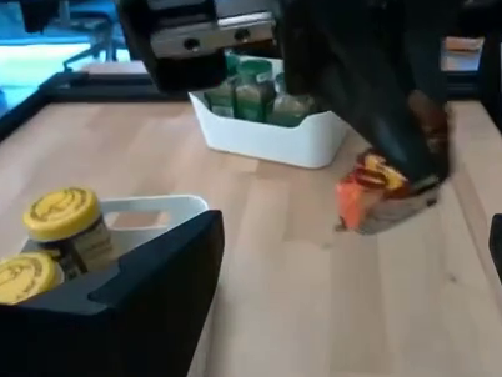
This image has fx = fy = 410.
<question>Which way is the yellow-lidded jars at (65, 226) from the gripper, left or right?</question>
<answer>Left</answer>
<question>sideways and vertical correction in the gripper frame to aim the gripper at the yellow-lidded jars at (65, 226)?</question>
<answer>Left: 180 mm and down: 82 mm</answer>
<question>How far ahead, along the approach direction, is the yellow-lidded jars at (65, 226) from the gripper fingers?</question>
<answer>Around 148 mm</answer>
